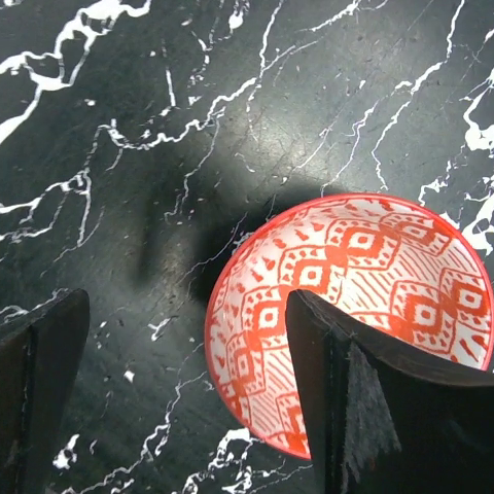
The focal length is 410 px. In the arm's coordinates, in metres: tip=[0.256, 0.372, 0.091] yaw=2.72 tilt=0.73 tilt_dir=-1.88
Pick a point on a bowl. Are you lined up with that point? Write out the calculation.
Bowl: pixel (377, 254)
Spot straight below the gripper: (203, 261)
Gap right in the picture: about 0.086 m
Gap up in the picture: about 0.009 m
Picture right, in the arm's axes = (cos(yaw), sin(yaw)) = (cos(2.72), sin(2.72)) = (-0.912, 0.409)
Picture up, in the arm's axes = (-sin(yaw), cos(yaw)) = (-0.409, -0.912)
Move = gap right * picture right + gap up * picture up = 0.086 * (-0.912, 0.409) + 0.009 * (-0.409, -0.912) = (-0.082, 0.027) m
Goal = tip + move = (0.256, 0.372) + (-0.082, 0.027) = (0.174, 0.399) m
Length of the move = sqrt((-0.082)^2 + 0.027^2) = 0.086 m
Lined up (within 0.02 m)? 0.086 >= 0.02, so no
